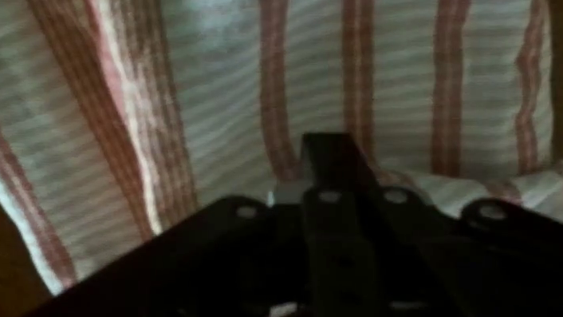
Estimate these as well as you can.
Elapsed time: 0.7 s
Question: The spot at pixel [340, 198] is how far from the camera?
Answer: 0.130 metres.

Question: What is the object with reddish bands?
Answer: A cloth, like a towel

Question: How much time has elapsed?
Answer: 0.7 s has elapsed.

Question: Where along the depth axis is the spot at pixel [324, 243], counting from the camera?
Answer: 0.106 metres.

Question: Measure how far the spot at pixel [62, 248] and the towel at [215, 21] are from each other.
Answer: 0.112 metres.

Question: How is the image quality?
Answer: Dim and blurry

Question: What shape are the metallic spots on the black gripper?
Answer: They are small and roundish, like screw heads.

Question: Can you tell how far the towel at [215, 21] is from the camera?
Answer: 0.167 metres.

